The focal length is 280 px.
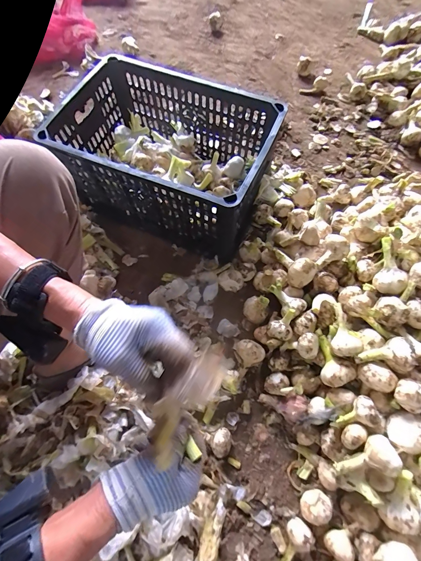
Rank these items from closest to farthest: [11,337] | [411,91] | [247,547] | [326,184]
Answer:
[11,337], [247,547], [326,184], [411,91]

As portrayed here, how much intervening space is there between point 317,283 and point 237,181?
32.4cm

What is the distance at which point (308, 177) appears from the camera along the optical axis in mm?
833

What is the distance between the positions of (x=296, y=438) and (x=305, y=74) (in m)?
1.214

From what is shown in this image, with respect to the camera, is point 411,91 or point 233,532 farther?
point 411,91

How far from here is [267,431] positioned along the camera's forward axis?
0.568 meters

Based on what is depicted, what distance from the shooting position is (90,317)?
26.1cm

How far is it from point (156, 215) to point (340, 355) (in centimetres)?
49.1

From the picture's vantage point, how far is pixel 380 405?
1.631ft

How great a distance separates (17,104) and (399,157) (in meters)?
1.179

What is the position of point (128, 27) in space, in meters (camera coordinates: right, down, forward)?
(-0.333, -1.027, 1.142)

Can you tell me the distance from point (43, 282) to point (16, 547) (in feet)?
0.734

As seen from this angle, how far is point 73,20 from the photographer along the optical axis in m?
1.024

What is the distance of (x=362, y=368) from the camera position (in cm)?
50.4

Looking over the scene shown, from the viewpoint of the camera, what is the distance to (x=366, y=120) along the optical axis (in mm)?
949

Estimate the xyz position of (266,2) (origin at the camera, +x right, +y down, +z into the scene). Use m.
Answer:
(0.277, -1.369, 1.386)

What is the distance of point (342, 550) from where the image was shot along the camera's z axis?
45.7cm

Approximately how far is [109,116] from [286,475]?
3.027 ft

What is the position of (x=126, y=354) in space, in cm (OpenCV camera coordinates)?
(-7.4, 6.5, 24.9)

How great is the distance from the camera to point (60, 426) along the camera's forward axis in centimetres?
50.6

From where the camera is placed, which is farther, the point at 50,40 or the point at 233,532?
the point at 50,40

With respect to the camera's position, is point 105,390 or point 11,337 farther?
point 105,390

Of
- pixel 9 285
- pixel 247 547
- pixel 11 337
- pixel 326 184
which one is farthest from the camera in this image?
pixel 326 184
